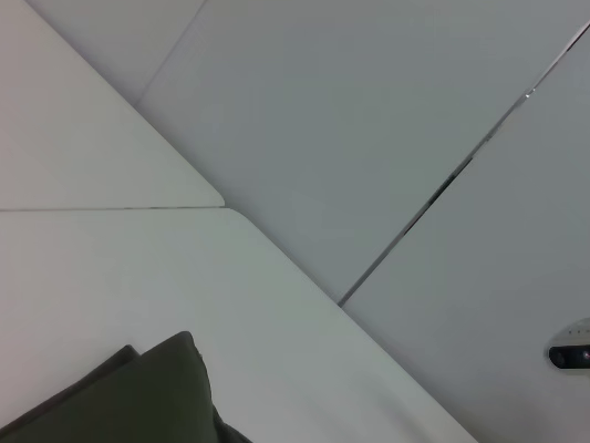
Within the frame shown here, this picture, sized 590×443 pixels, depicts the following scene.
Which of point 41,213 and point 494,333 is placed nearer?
point 41,213

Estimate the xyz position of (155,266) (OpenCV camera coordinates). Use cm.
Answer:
(-11.8, 3.8, 56.6)

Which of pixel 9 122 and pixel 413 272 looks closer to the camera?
pixel 9 122

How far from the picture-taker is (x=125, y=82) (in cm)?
87.9

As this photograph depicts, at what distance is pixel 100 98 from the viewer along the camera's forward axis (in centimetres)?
81.4

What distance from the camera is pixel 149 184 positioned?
0.70 meters

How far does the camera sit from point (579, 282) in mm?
693

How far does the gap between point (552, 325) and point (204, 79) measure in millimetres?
490

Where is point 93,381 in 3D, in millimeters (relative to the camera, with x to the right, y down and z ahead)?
(-114, 90, 381)

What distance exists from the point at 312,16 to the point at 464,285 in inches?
13.76

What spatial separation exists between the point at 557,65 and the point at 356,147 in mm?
220

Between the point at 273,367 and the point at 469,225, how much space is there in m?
0.29

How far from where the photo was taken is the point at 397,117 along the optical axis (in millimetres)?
751

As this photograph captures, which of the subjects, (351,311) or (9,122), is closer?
(9,122)

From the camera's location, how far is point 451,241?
737 mm

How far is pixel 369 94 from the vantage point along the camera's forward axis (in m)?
0.76

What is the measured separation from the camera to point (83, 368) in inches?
15.79

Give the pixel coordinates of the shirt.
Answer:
[118, 422]
